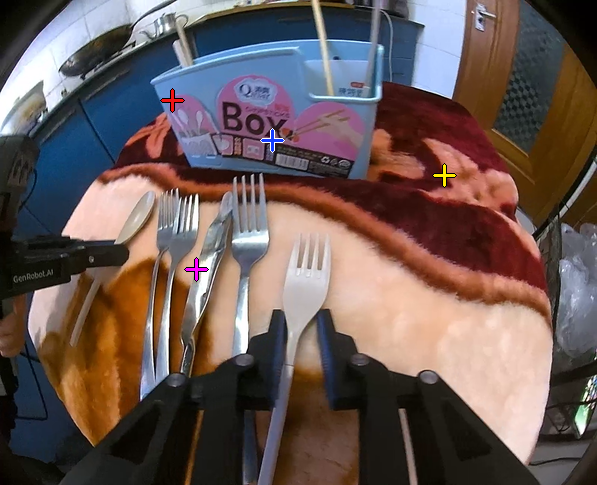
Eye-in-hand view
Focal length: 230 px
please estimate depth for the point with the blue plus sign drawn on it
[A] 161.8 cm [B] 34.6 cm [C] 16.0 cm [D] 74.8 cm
C

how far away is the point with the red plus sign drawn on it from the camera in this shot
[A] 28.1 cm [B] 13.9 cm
B

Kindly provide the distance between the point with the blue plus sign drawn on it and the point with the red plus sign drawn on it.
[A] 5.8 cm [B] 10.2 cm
B

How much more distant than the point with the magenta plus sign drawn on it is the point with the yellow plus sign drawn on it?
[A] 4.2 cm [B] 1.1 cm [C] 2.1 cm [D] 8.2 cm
A

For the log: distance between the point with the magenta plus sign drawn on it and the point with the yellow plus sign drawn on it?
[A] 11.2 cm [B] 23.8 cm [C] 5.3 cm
B

